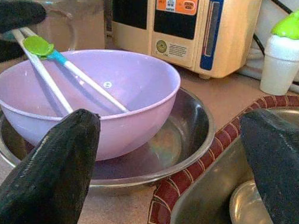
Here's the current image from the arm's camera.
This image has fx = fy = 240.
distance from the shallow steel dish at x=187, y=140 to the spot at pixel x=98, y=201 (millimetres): 98
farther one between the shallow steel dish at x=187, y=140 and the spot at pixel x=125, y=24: spot at pixel x=125, y=24
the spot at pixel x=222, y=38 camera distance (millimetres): 304
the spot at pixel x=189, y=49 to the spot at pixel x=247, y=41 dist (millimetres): 98
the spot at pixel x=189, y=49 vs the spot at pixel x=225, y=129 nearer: spot at pixel x=225, y=129
